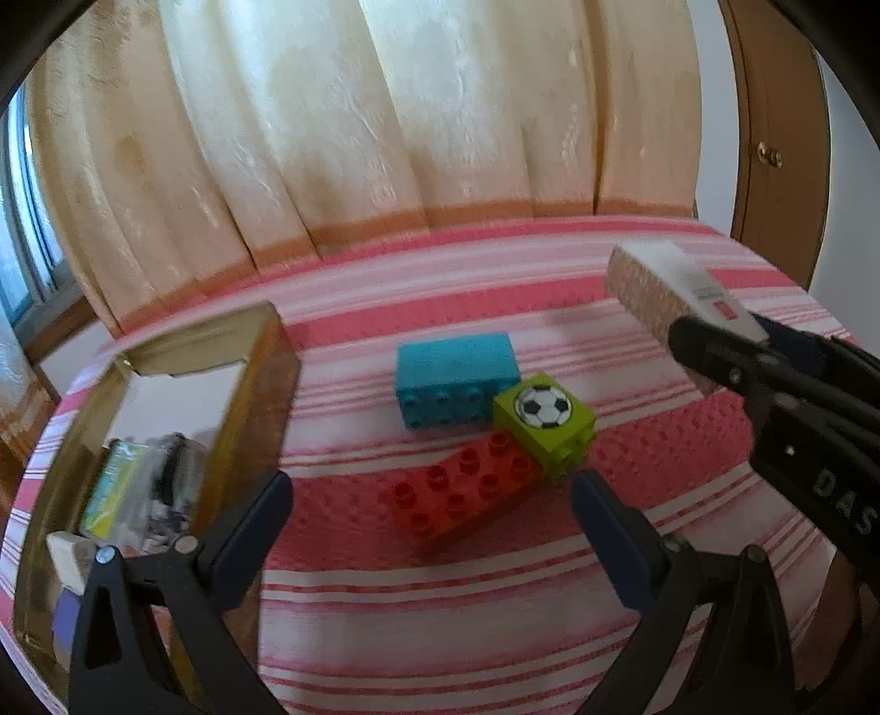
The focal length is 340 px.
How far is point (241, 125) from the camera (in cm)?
26.2
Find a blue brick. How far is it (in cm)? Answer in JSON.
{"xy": [450, 380], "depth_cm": 16.4}
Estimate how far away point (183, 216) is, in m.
0.322
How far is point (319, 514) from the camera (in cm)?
14.9
